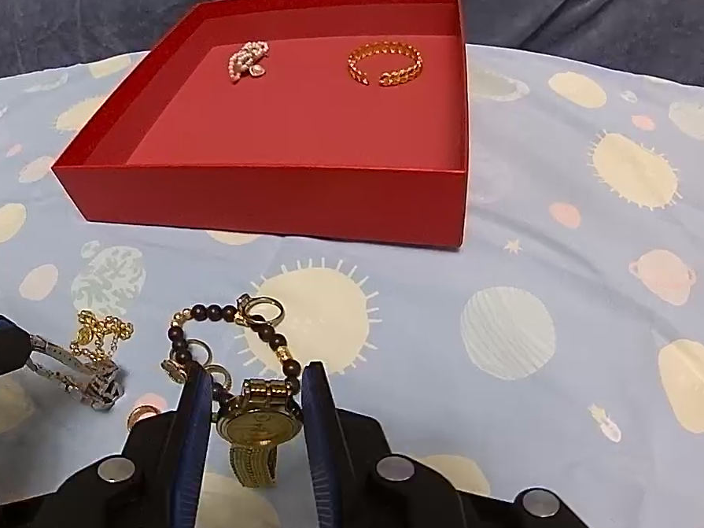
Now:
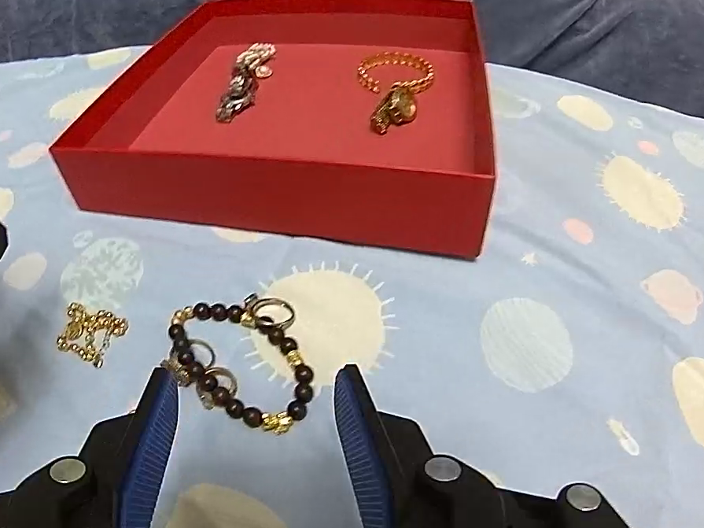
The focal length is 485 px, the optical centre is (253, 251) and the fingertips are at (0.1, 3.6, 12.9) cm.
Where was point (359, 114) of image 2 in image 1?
[349, 108]
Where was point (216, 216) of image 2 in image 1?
[212, 220]
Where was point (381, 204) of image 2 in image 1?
[359, 202]
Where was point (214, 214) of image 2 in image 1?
[209, 218]
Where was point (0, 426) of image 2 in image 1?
[22, 428]
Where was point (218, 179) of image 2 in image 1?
[207, 187]
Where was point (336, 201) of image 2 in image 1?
[322, 200]
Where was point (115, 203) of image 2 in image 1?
[118, 212]
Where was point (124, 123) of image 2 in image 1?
[123, 134]
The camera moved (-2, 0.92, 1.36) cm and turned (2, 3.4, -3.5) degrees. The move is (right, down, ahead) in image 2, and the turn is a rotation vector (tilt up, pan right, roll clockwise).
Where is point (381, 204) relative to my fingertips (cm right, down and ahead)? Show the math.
In image 1: (359, 202)
Lens distortion: small
With the camera's turn undone = (359, 202) rotated by (-2, -3.4, 3.5) degrees = (331, 225)
Parallax in x = 331 − 381 = -50 px
Pixels from centre = 331 − 253 = 78 px
Depth = (focal length × move right − pixels from centre × move ahead) ÷ parallax = (485 × (-2) − 78 × 1.36) ÷ (-50) = (-970 − 106.08) ÷ (-50) = -1076.08 ÷ (-50) = 21.5 cm
Right of the camera = (x − centre x) × depth ÷ focal length = (381 − 253) × 21.5 ÷ 485 = 5.7 cm
Down from the camera = (y − centre y) × depth ÷ focal length = (204 − 251) × 21.5 ÷ 485 = -2.1 cm
From the fingertips = (right, down, depth) − fingertips = (5.7, -2.1, 21.5) − (0.1, 3.6, 12.9) = (5.6, -5.7, 8.6) cm
Between the fingers? no
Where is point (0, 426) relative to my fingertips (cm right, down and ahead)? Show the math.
In image 1: (22, 428)
Lens distortion: noticeable, but triangulation still works here
With the camera's turn undone = (22, 428) rotated by (-2, -3.4, 3.5) degrees = (-29, 437)
Parallax in x = -29 − 0 = -29 px
Pixels from centre = -29 − 253 = -282 px
Depth = (focal length × move right − pixels from centre × move ahead) ÷ parallax = (485 × (-2) − (-282) × 1.36) ÷ (-29) = (-970 − (-383.52)) ÷ (-29) = -586.48 ÷ (-29) = 20.2 cm
Right of the camera ≈ -12.4 cm
Down from the camera ≈ 8.5 cm
From the fingertips = (right, down, depth) − fingertips = (-12.4, 8.5, 20.2) − (0.1, 3.6, 12.9) = (-12.5, 4.9, 7.3) cm
Between the fingers? no
